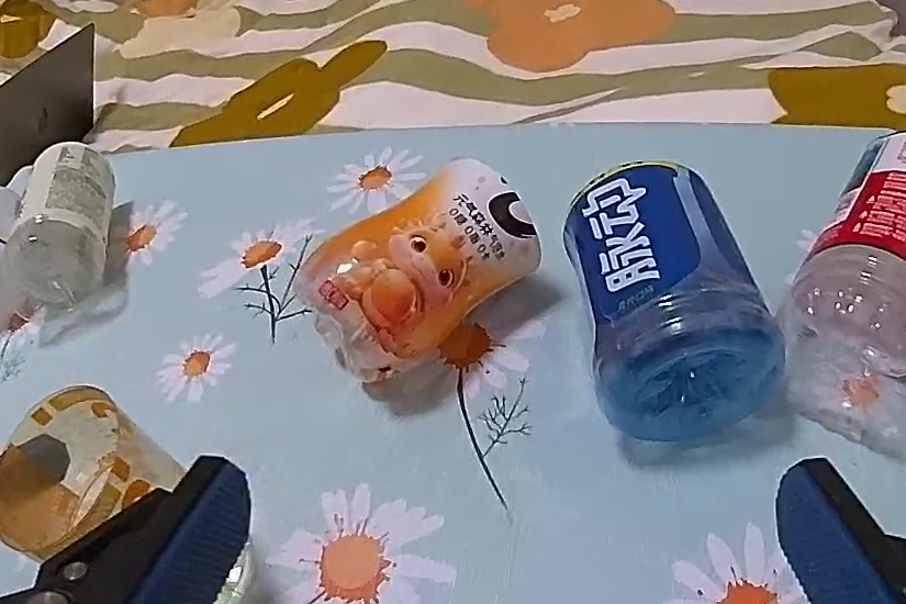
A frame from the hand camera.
<question>With the gripper camera fixed, should the blue label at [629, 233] be shifted right or left to centre it horizontally?</question>
<answer>Left.</answer>
<question>Given a maximum jaw aperture of 19 millimetres, is the blue label narrow enough to be grasped between the jaws?</question>
<answer>No.</answer>
